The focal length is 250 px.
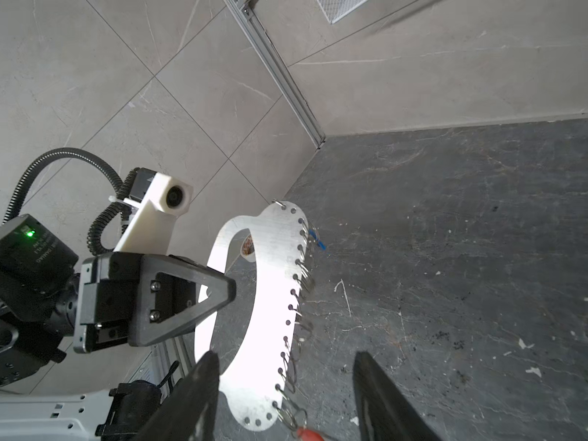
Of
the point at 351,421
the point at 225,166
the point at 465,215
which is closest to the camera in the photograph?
the point at 351,421

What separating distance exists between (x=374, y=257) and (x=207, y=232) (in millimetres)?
498

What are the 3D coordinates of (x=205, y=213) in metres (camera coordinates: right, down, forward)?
(-0.263, -0.019, 0.721)

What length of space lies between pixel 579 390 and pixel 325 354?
26.6 centimetres

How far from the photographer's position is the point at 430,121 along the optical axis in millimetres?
568

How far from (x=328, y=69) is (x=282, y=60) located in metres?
0.170

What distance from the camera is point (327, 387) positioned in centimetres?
35.8

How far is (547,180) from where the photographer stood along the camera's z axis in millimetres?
353

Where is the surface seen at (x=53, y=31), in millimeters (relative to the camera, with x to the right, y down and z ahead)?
(-488, -360, 485)

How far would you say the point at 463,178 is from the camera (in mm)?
431

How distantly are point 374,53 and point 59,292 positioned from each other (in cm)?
63.7

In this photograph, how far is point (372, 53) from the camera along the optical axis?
539mm

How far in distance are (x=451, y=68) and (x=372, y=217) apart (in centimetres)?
28.9

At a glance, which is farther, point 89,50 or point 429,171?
point 89,50

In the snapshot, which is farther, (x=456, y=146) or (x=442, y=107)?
(x=442, y=107)

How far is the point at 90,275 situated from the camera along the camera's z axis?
18.0 centimetres

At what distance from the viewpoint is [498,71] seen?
0.421 meters

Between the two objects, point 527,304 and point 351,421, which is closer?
point 527,304

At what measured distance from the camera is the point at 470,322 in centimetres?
30.7

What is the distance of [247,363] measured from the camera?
0.177 m

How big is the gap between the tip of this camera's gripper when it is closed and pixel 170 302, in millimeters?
149

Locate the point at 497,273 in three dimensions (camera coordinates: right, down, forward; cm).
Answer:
(25.7, 6.4, 32.1)

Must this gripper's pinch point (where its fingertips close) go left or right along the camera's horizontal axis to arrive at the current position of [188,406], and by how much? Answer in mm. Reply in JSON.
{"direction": "left", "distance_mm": 25}

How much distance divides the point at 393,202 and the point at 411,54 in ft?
0.893

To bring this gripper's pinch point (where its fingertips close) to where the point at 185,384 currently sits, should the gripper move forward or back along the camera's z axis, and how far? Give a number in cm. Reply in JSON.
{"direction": "back", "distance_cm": 2.0}

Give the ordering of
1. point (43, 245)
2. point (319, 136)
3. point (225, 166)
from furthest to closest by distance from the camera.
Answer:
1. point (319, 136)
2. point (225, 166)
3. point (43, 245)

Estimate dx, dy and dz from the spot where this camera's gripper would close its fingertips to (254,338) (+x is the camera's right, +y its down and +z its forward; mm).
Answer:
(-25, 29, 84)
